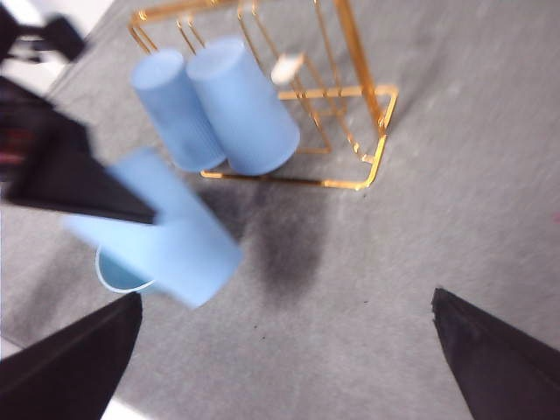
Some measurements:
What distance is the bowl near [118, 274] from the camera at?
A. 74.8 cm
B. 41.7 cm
B. 41.7 cm
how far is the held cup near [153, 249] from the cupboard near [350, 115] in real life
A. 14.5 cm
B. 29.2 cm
B. 29.2 cm
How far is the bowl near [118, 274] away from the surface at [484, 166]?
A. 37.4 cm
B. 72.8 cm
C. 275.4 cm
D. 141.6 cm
A. 37.4 cm
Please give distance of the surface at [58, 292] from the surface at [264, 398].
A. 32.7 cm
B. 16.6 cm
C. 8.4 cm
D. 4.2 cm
A. 32.7 cm
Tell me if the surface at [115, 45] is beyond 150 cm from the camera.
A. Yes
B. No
B. No
